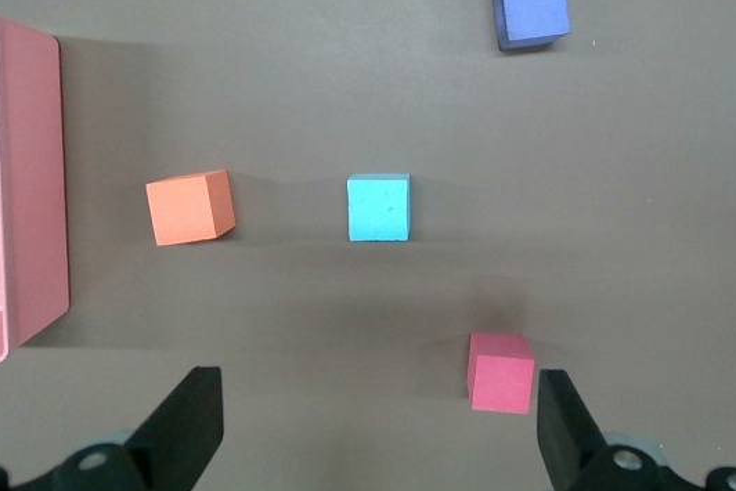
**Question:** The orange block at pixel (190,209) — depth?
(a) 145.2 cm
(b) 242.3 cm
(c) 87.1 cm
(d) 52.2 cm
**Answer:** (d) 52.2 cm

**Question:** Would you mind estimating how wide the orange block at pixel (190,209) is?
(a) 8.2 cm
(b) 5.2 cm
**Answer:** (a) 8.2 cm

